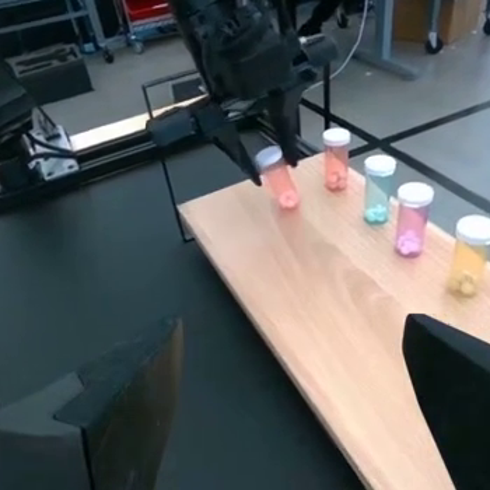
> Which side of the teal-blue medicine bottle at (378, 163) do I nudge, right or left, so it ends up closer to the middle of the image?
right
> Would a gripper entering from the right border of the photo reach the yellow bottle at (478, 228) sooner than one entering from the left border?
yes
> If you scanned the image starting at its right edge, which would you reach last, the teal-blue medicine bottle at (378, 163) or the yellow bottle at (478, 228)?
the teal-blue medicine bottle
